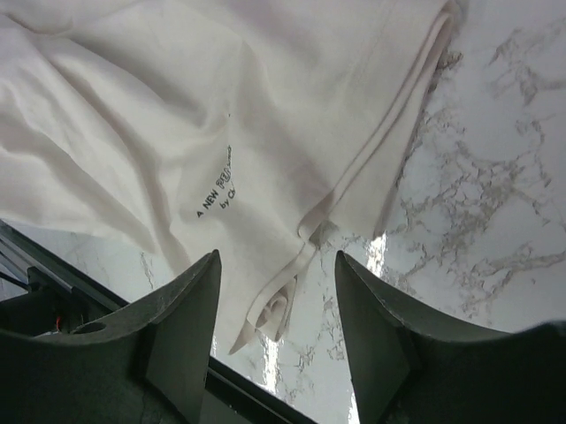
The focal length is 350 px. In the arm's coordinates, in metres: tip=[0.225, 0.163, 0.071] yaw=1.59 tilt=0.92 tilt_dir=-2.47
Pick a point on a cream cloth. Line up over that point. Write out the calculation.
Cream cloth: at (178, 128)
Where the gripper would land: (345, 234)
Gap right in the picture ≈ -0.144 m
Gap up in the picture ≈ 0.065 m
Picture right, in the arm's axes = (cos(yaw), sin(yaw)) = (cos(1.59), sin(1.59)) = (-0.019, 1.000)
Picture up, in the arm's axes = (-sin(yaw), cos(yaw)) = (-1.000, -0.019)
Move = gap right × picture right + gap up × picture up = -0.144 × (-0.019, 1.000) + 0.065 × (-1.000, -0.019) = (-0.062, -0.145) m
Goal = tip + move = (0.225, 0.163) + (-0.062, -0.145) = (0.163, 0.018) m
Length of the move = √((-0.062)² + (-0.145)²) = 0.158 m
Lined up already (within 0.02 m)? 0.158 ≥ 0.02, so no
